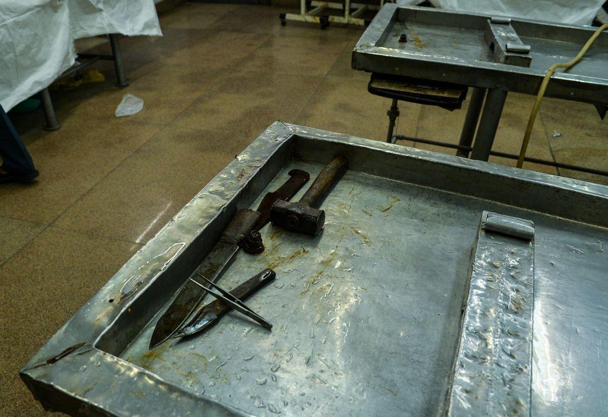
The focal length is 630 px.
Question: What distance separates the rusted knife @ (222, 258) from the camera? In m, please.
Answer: About 1.161 m.

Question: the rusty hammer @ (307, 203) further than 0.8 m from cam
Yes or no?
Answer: Yes

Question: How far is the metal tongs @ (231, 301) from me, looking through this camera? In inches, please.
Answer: It's about 41.8 in away.

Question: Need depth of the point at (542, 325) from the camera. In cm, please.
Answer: 105.1 cm.

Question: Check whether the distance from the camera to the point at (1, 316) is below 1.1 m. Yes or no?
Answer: No

